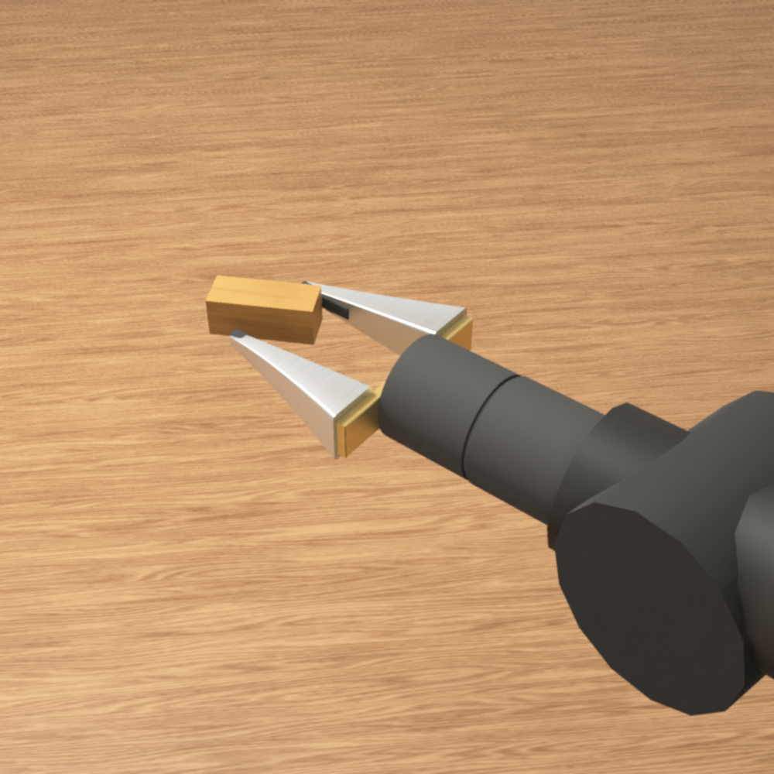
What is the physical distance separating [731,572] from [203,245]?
2106 millimetres

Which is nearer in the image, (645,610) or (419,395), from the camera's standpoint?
(645,610)

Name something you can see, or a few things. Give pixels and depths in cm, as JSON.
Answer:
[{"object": "block", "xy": [265, 309], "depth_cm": 65.8}]

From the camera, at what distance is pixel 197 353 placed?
2186 millimetres

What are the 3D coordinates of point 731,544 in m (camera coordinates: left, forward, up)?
(-0.139, 0.481, -0.064)

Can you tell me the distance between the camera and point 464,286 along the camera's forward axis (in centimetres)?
233.4

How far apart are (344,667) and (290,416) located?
546 millimetres

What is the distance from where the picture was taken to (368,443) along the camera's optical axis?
1.974 metres

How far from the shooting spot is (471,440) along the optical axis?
1.885 feet

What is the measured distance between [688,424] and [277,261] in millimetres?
907

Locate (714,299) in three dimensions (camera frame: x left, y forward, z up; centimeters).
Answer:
(-62.7, 227.8, 16.9)

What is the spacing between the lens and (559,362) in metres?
2.134

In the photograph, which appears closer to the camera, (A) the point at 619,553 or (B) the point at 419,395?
(A) the point at 619,553

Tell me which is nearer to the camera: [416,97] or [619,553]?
[619,553]

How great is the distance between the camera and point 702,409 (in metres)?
2.022

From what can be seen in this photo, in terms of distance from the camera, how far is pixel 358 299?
668 mm

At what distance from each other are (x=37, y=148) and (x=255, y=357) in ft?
7.900

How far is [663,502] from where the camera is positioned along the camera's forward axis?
0.493m
